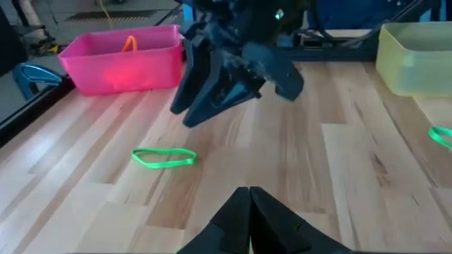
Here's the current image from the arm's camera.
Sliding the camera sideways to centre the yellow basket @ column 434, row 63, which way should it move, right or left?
right
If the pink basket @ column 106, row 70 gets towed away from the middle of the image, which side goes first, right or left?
left
